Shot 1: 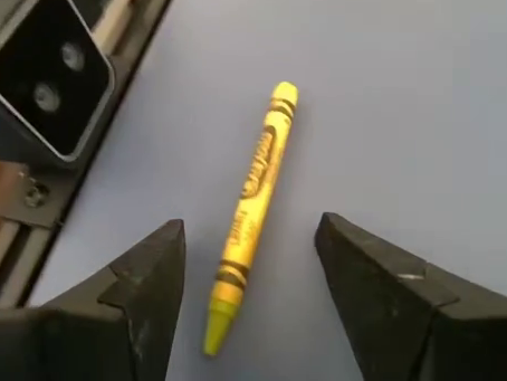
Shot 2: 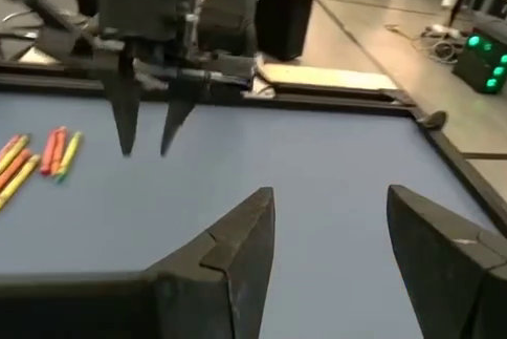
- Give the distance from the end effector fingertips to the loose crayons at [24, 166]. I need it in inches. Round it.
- ~17 in
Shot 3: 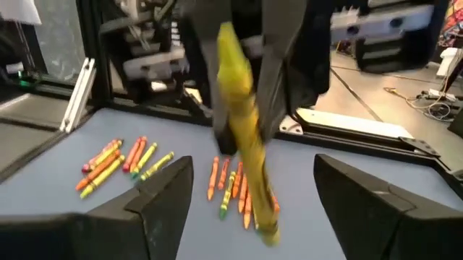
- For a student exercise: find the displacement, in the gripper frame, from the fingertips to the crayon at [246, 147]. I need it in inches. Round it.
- left 0 in; up 1 in; back 1 in
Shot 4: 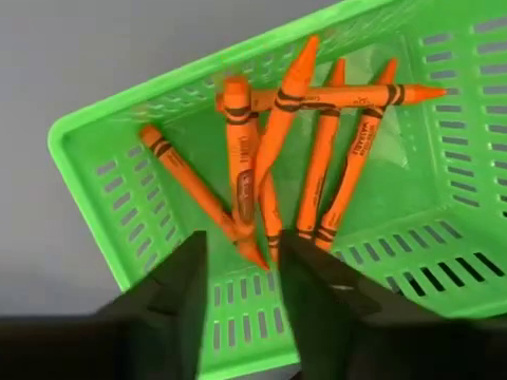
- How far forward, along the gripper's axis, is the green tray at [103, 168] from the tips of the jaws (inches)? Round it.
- ~1 in
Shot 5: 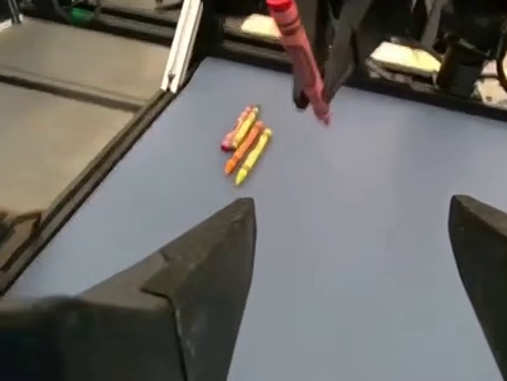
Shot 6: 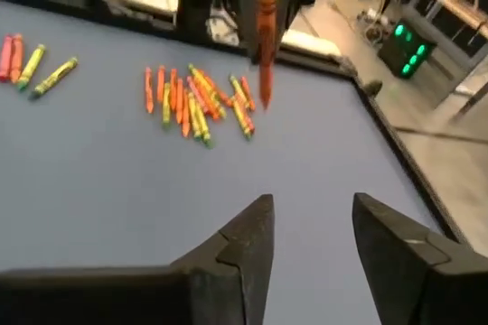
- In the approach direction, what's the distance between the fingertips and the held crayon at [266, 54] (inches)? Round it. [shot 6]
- ~3 in
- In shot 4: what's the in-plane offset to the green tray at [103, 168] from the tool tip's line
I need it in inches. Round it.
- left 2 in; up 1 in
